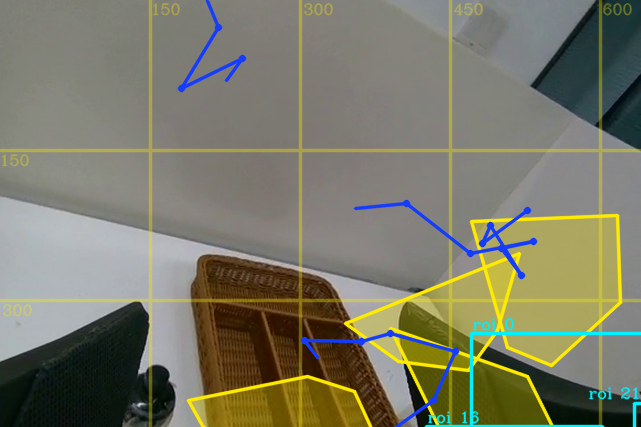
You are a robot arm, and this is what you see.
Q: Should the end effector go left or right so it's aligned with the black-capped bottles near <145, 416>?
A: Left.
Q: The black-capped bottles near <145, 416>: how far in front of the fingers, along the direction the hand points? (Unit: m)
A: About 0.072 m.
